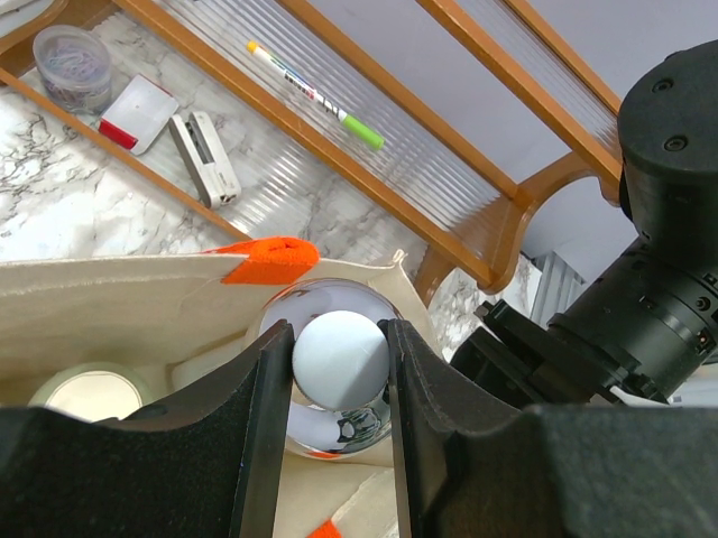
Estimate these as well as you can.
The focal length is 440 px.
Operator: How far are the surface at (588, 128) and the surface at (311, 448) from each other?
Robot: approx. 33 cm
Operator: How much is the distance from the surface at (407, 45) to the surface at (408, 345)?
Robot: approx. 57 cm
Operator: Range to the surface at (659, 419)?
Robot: approx. 3 cm
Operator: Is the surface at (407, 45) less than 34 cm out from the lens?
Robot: no
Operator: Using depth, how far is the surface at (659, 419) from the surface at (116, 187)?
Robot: approx. 49 cm
